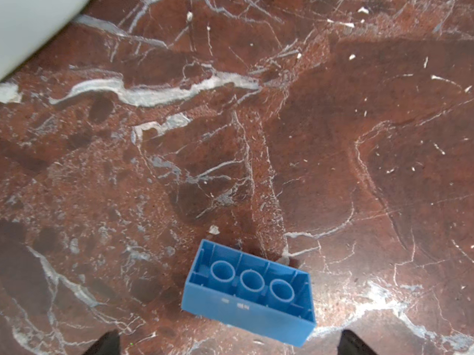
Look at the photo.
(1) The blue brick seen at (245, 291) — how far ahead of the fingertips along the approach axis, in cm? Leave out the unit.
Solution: 3.1
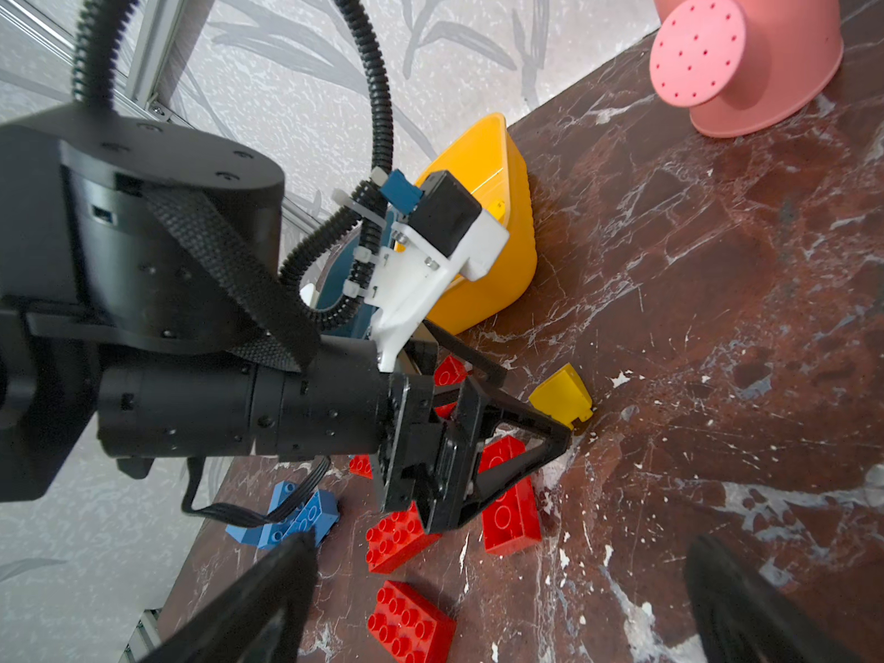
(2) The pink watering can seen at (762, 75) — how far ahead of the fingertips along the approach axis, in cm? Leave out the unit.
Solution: 22.2
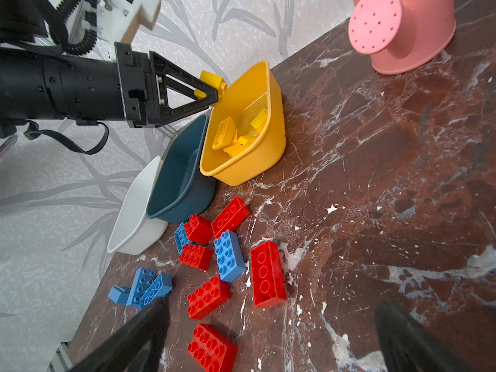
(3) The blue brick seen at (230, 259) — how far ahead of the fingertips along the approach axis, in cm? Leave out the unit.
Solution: 16.0
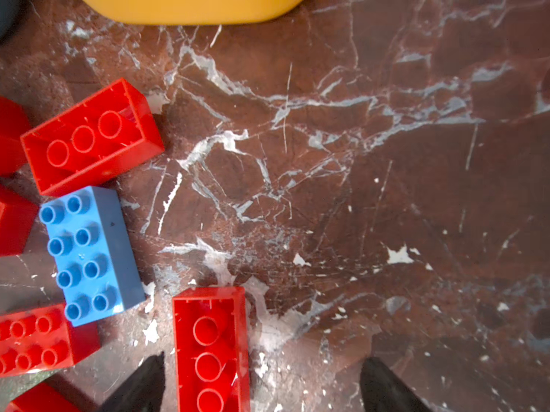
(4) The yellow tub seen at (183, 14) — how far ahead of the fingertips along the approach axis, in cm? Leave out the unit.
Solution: 9.4
